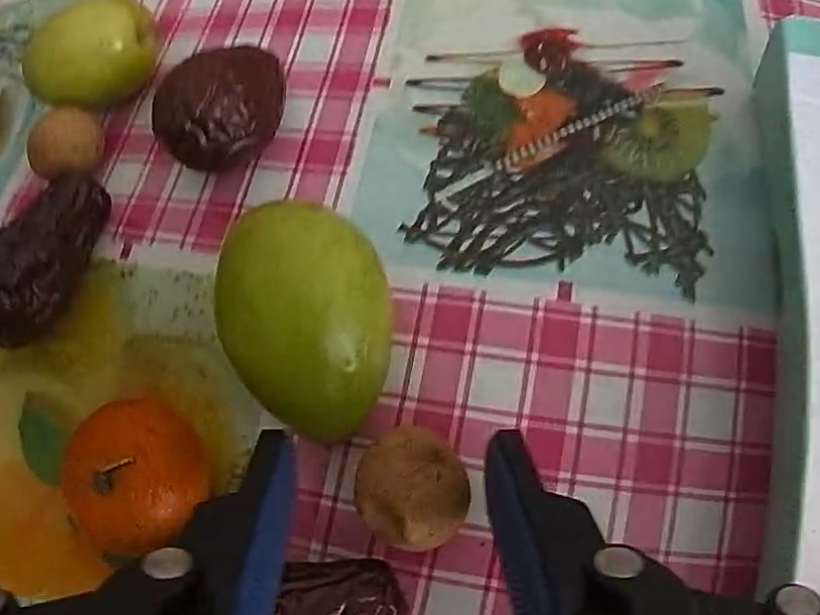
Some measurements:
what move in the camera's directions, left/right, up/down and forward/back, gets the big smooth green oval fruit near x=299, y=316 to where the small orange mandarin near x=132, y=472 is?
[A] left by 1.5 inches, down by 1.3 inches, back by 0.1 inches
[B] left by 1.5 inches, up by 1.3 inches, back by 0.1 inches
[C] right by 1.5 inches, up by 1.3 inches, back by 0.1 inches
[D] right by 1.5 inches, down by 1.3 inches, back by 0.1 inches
A
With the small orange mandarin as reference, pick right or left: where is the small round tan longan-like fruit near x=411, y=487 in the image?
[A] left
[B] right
B
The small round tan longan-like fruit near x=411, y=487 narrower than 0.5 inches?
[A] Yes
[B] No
B
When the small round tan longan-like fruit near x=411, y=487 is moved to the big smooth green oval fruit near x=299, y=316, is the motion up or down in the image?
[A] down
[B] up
B
